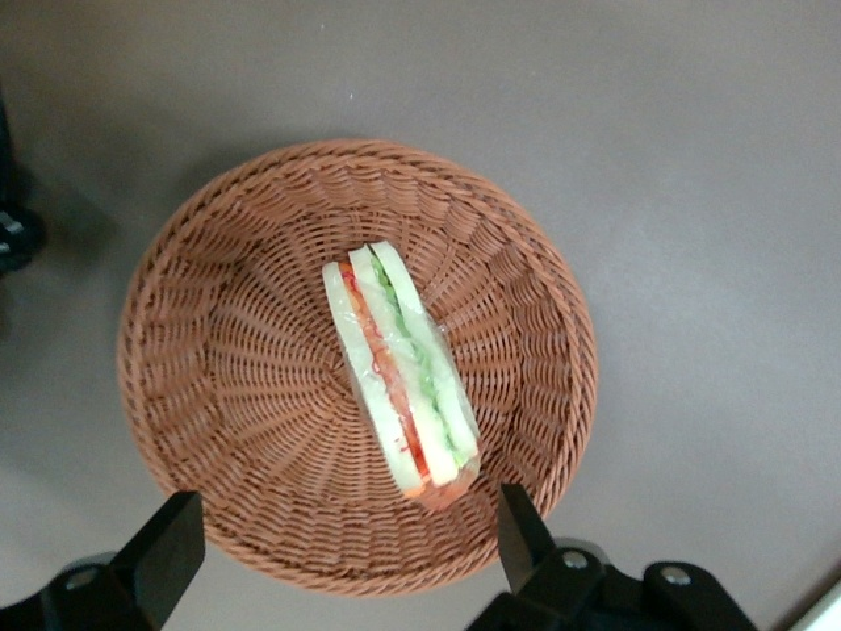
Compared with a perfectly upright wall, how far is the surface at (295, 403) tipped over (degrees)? 84 deg.
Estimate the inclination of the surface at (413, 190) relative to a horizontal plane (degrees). 60 deg.
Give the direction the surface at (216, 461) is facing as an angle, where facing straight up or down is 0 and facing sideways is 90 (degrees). 56 deg.
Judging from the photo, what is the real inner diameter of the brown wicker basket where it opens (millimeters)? 273 millimetres.
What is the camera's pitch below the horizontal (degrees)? 77 deg.
